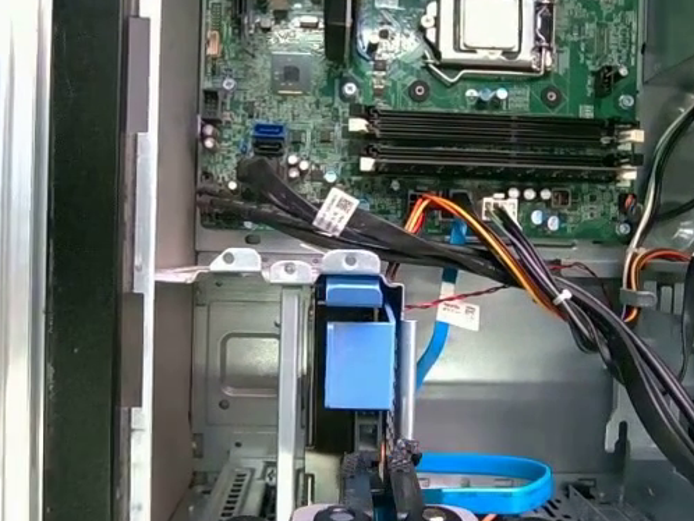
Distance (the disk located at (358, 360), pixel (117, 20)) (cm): 11.5
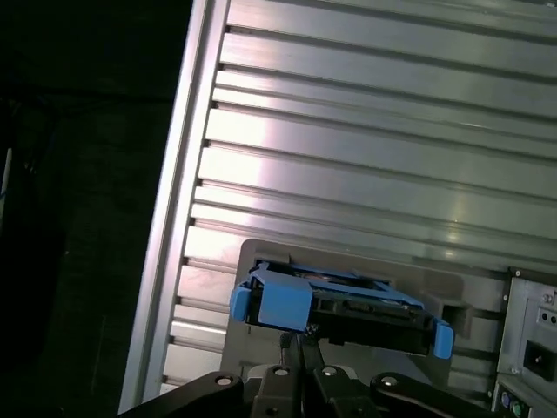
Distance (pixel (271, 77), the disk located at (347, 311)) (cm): 25.3
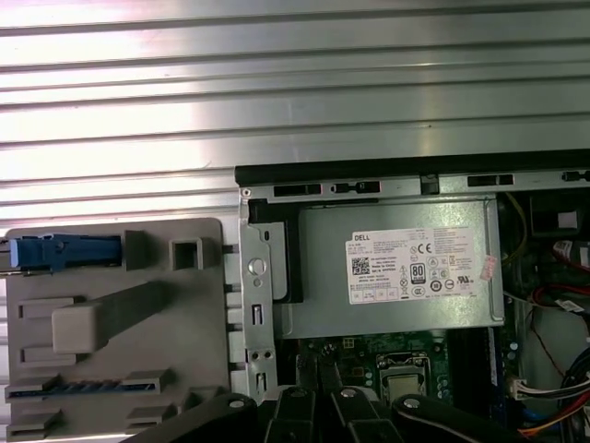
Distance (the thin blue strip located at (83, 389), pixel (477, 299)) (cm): 34.9
